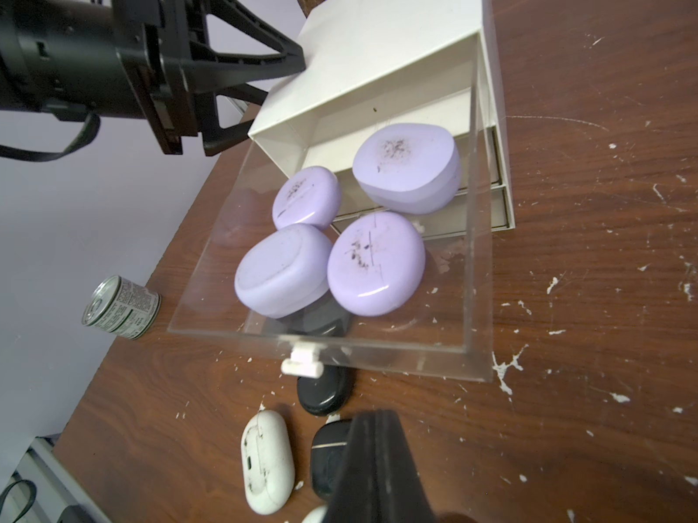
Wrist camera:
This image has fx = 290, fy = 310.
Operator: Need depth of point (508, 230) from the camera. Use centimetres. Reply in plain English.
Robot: Roughly 24 centimeters.
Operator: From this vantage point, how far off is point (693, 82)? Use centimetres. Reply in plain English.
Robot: 22 centimeters, roughly.
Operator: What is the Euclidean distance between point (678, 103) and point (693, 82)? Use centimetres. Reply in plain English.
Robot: Approximately 2 centimeters.
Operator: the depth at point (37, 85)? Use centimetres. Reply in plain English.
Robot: Roughly 18 centimeters.
